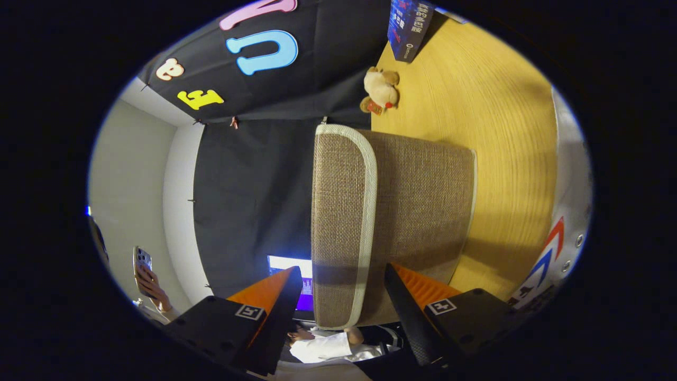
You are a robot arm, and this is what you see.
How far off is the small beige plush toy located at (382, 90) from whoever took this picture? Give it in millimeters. around 363 mm
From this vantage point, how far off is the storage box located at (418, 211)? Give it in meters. around 0.142 m
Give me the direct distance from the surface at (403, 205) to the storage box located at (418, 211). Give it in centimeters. around 1.8 cm
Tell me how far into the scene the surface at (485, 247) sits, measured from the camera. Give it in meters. around 0.131 m
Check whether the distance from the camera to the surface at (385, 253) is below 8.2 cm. no
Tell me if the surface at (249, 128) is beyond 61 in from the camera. no
